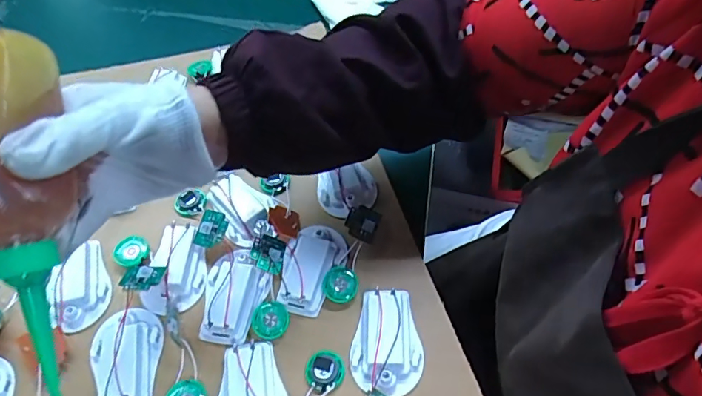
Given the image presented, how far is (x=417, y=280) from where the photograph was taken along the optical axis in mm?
383

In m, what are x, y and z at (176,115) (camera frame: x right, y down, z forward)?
(-0.097, -0.046, 0.261)

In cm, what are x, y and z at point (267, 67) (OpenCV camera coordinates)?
(-5.1, -8.0, 28.7)

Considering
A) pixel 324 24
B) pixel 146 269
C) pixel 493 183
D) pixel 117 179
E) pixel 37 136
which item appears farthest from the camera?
pixel 493 183

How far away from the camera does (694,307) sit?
0.638 ft

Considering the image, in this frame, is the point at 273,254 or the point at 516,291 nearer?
the point at 516,291

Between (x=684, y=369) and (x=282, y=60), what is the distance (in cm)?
26.8

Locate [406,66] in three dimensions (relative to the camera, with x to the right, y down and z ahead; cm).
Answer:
(3.9, -9.1, 32.5)

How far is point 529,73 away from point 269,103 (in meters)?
0.167

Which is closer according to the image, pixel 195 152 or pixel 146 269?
pixel 195 152

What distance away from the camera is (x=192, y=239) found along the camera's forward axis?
0.404 metres

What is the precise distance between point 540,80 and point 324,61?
0.140 metres

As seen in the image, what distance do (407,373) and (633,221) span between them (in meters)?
0.182

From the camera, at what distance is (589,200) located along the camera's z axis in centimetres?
26.7

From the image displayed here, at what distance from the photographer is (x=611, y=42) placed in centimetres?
25.8

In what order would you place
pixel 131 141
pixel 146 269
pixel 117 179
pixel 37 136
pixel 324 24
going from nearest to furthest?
1. pixel 37 136
2. pixel 131 141
3. pixel 117 179
4. pixel 146 269
5. pixel 324 24

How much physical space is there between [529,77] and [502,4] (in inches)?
1.99

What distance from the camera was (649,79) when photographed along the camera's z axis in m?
0.234

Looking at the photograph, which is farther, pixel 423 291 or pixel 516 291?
pixel 423 291

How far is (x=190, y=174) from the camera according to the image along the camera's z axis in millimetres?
286

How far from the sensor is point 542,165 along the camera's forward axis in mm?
1036

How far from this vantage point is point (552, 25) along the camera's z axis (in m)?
0.276

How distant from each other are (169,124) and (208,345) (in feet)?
0.619
